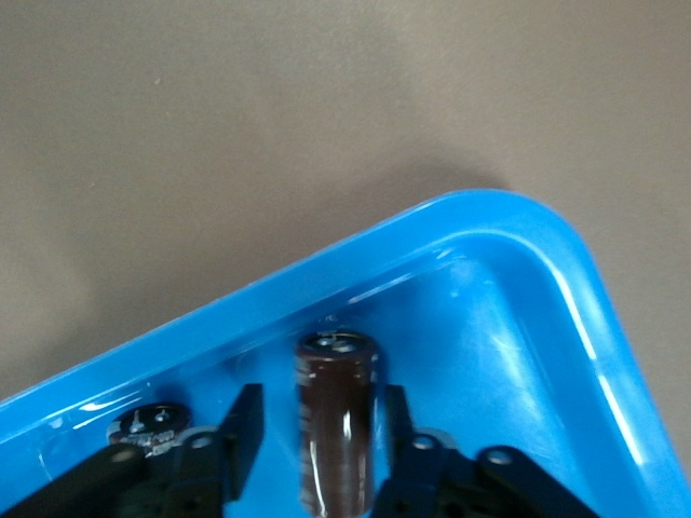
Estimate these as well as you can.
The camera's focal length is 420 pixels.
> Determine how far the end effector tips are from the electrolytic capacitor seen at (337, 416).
3.6 cm.
